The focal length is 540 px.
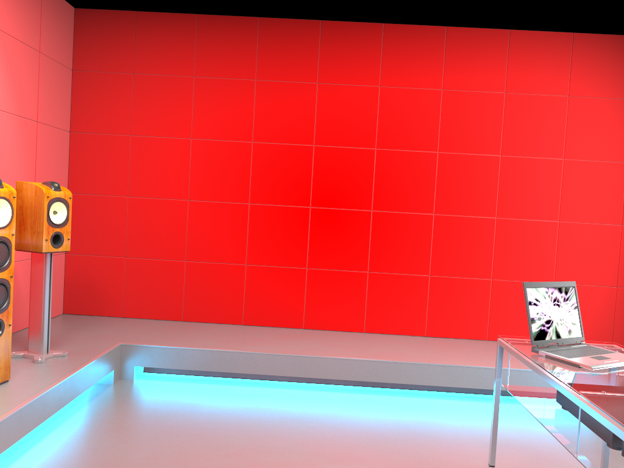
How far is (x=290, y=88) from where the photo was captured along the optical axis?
4.35 m

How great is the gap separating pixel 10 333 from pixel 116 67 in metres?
2.45

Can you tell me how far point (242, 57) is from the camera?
4.35m

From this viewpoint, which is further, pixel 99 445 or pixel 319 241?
pixel 319 241

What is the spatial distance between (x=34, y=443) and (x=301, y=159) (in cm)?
270

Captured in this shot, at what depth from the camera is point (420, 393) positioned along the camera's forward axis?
3.74 meters

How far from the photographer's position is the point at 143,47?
172 inches

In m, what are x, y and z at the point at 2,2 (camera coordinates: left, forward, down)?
(1.96, 3.42, -1.47)

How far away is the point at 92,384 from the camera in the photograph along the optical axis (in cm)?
325

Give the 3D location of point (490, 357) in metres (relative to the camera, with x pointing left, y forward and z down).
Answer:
(-1.27, 3.86, 0.88)

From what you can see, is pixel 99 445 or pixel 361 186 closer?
pixel 99 445

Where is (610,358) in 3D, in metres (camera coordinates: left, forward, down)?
(-1.18, 2.13, 0.49)

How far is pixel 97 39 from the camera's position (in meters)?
4.38

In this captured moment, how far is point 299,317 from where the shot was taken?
4.43 m

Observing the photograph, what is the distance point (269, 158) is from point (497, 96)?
6.22ft

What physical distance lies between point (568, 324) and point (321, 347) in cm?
190

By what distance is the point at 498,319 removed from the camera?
173 inches

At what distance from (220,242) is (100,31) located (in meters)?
1.96

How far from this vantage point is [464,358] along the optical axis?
3.79 metres

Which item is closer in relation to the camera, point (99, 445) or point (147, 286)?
point (99, 445)

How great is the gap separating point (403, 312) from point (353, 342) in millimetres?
578
